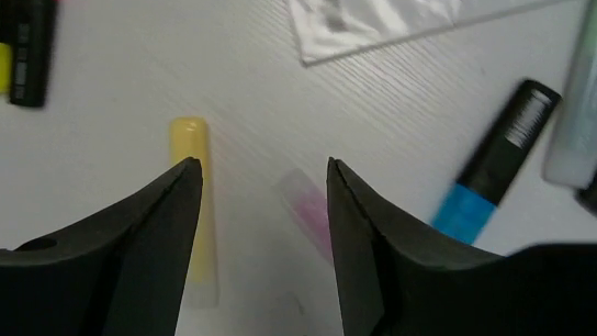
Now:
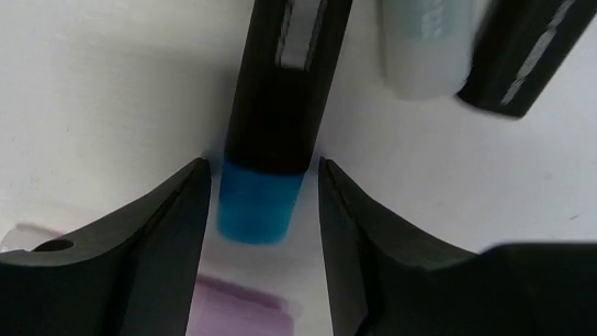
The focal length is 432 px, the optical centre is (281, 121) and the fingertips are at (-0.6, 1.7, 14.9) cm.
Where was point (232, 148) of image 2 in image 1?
[462, 175]
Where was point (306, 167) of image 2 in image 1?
[497, 202]
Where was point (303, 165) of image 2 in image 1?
[497, 199]
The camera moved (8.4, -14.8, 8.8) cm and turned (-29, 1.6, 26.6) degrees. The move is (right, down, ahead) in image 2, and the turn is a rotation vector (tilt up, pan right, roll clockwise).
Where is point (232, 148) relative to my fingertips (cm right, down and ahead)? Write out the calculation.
In image 1: (462, 175)
Lens distortion: small
With the camera's turn undone = (462, 175) rotated by (29, -1.6, -26.6) degrees = (420, -142)
Shift in y = -142 - 148 = -290 px
Pixels from centre = -142 - 121 = -263 px
Depth = (focal length × move down - pixels from centre × move ahead) / shift = (432 × (-14.8) - (-263) × 8.8) / (-290) = (-6393.6 - (-2314.4)) / (-290) = -4079.2 / (-290) = 14.1 cm
Right of the camera = (x - centre x) × depth / focal length = (232 - 281) × 14.1 / 432 = -1.6 cm
Down from the camera = (y - centre y) × depth / focal length = (148 - 121) × 14.1 / 432 = 0.9 cm
From the fingertips = (right, down, depth) - fingertips = (-1.6, 0.9, 14.1) - (-0.6, 1.7, 14.9) = (-1.0, -0.8, -0.8) cm
Between the fingers? maybe
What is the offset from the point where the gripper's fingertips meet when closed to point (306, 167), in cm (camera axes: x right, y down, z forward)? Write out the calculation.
In image 1: (497, 202)
Lens distortion: small
With the camera's turn undone = (497, 202) rotated by (29, -1.6, -26.6) degrees = (463, -129)
Shift in y = -129 - 167 = -296 px
Pixels from centre = -129 - 121 = -250 px
Depth = (focal length × move down - pixels from centre × move ahead) / shift = (432 × (-14.8) - (-250) × 8.8) / (-296) = (-6393.6 - (-2200)) / (-296) = -4193.6 / (-296) = 14.2 cm
Right of the camera = (x - centre x) × depth / focal length = (306 - 281) × 14.2 / 432 = 0.8 cm
Down from the camera = (y - centre y) × depth / focal length = (167 - 121) × 14.2 / 432 = 1.5 cm
From the fingertips = (right, down, depth) - fingertips = (0.8, 1.5, 14.2) - (-0.6, 1.7, 14.9) = (1.4, -0.2, -0.7) cm
Between the fingers? yes
